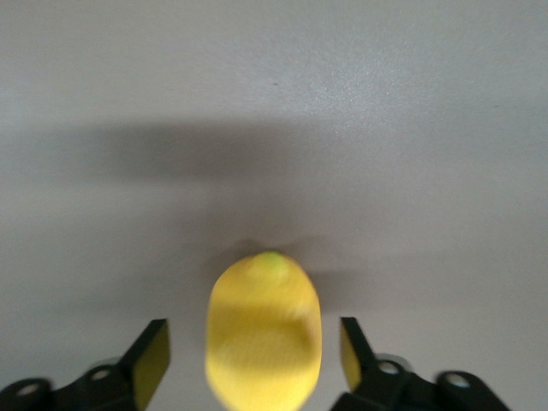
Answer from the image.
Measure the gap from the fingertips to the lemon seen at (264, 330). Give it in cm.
Around 1.0 cm to the lemon seen at (264, 330).
